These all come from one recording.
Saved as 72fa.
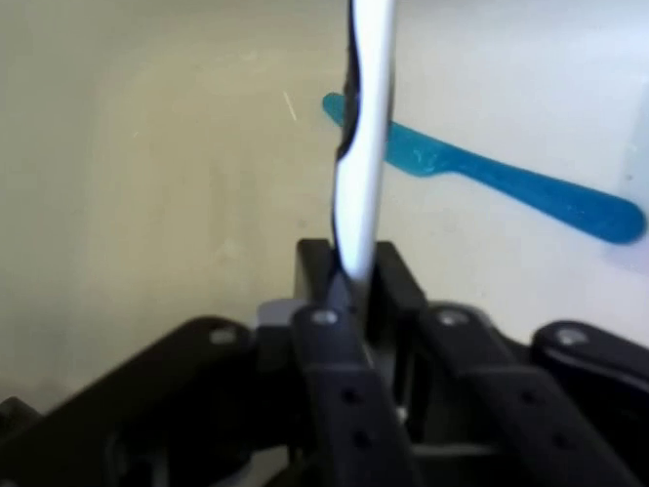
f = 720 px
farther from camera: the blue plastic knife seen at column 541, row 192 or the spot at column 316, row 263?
blue plastic knife seen at column 541, row 192
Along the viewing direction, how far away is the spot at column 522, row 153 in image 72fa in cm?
39.4
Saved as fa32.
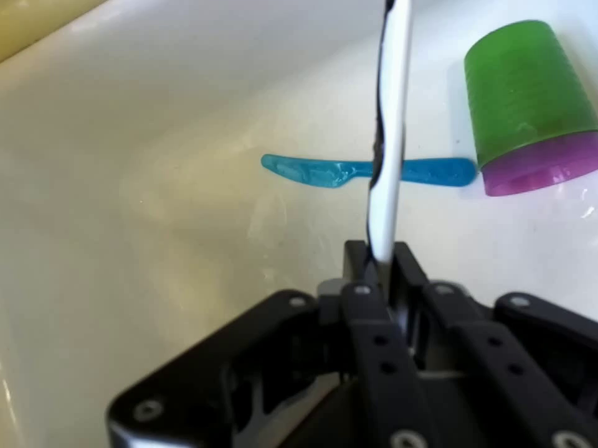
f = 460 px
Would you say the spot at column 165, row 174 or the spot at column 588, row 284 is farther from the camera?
spot at column 165, row 174
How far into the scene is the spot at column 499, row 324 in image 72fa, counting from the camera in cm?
38.0
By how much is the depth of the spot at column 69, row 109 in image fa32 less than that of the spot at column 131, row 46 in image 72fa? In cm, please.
9.3
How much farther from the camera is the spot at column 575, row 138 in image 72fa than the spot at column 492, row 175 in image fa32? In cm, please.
9.1
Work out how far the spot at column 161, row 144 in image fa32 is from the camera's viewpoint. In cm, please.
40.7
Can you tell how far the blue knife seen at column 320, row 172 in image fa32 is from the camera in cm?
38.7
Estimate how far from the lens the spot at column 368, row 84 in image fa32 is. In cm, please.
37.5
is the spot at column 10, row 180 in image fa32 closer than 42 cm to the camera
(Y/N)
Y
